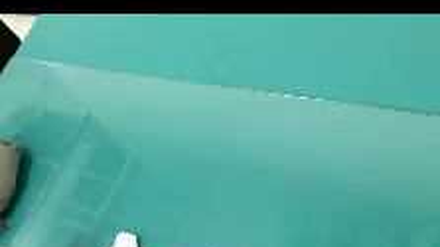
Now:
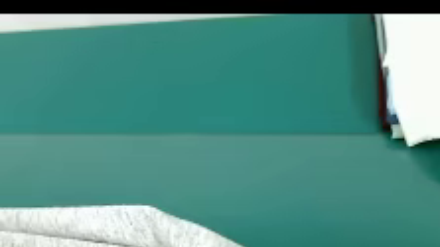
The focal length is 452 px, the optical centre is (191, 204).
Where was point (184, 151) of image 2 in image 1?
[309, 119]
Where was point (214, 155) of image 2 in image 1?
[347, 130]
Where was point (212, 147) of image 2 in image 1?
[346, 119]
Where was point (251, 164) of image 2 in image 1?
[396, 151]
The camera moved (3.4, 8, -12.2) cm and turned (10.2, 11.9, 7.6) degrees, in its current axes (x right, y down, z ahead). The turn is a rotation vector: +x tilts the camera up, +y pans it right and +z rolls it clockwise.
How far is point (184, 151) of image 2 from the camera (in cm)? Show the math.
In image 1: (309, 119)
Lens distortion: small
With the camera's turn undone = (309, 119) rotated by (-10.2, -11.9, -7.6) degrees = (205, 194)
Parallax in y = 194 - 151 = 43 px
Pixels from centre = 194 - 204 = -10 px
Depth = (focal length * move down - pixels from centre * move ahead) / parallax = (452 * 8 - (-10) * (-12.2)) / 43 = (3616 - 122) / 43 = 3494 / 43 = 81.3 cm
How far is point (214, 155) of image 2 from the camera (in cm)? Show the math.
In image 1: (347, 130)
Lens distortion: small
With the camera's turn undone = (347, 130) rotated by (-10.2, -11.9, -7.6) degrees = (241, 200)
Parallax in y = 200 - 155 = 45 px
Pixels from centre = 200 - 204 = -4 px
Depth = (focal length * move down - pixels from centre * move ahead) / parallax = (452 * 8 - (-4) * (-12.2)) / 45 = (3616 - 48.8) / 45 = 3567.2 / 45 = 79.3 cm
